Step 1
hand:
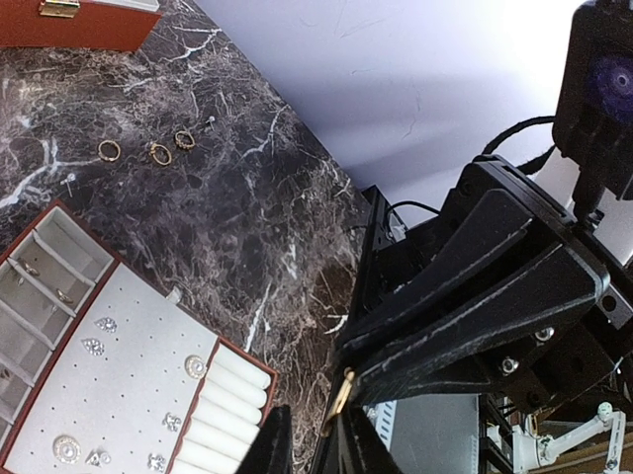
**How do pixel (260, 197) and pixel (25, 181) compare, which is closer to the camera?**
pixel (25, 181)

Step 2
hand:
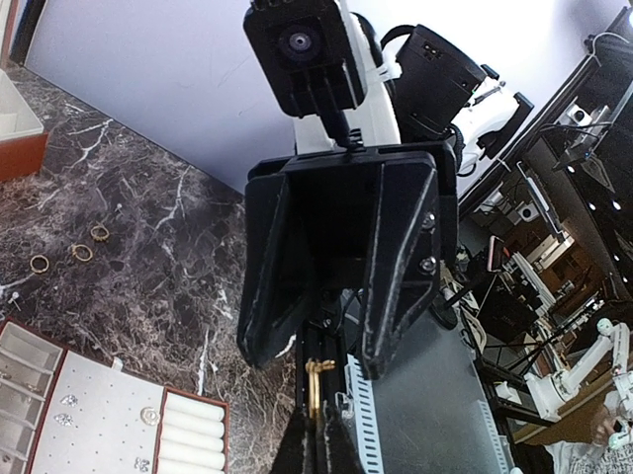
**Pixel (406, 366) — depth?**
536 mm

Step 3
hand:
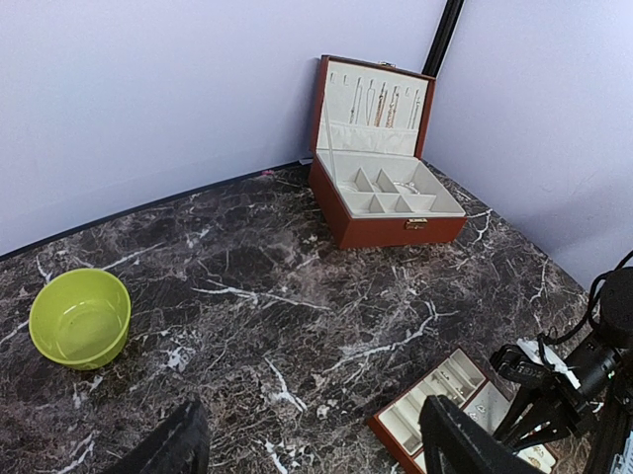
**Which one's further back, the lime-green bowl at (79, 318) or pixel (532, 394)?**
the lime-green bowl at (79, 318)

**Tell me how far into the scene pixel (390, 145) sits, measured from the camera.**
629 mm

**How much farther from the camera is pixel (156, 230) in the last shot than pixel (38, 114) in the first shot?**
244 mm

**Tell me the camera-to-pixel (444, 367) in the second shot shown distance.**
610 mm

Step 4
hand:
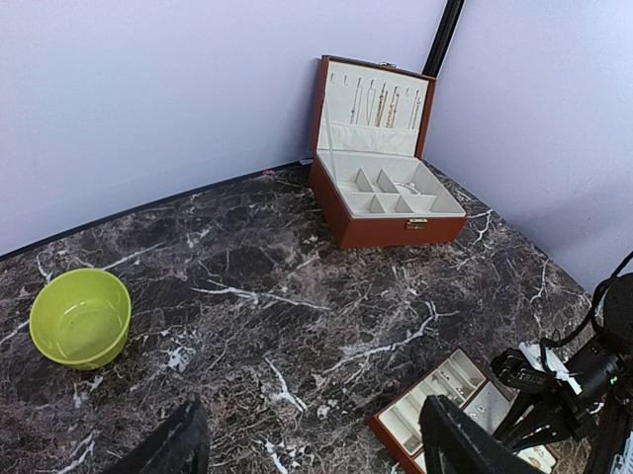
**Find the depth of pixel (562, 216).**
632 mm

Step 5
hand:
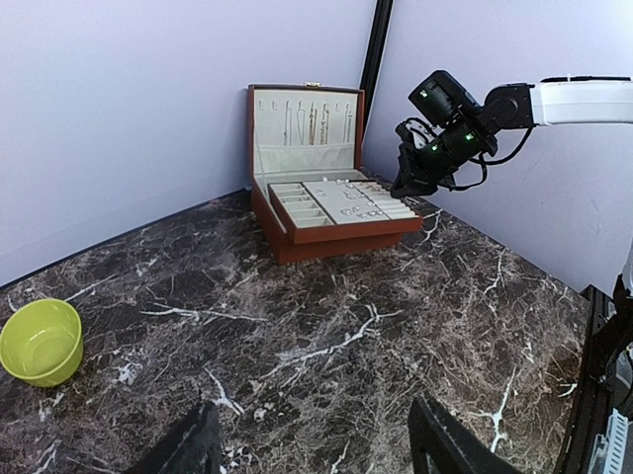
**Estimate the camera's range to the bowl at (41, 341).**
316 mm

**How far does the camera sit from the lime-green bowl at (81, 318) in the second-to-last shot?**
307 mm

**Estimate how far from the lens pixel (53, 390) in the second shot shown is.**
186 mm

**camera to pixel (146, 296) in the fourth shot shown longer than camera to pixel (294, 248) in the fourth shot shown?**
nope

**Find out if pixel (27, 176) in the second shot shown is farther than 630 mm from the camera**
nope

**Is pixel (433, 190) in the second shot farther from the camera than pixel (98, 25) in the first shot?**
nope

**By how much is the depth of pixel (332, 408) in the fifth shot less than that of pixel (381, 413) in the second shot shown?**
75 mm

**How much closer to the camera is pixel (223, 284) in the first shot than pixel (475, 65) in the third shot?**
391 mm

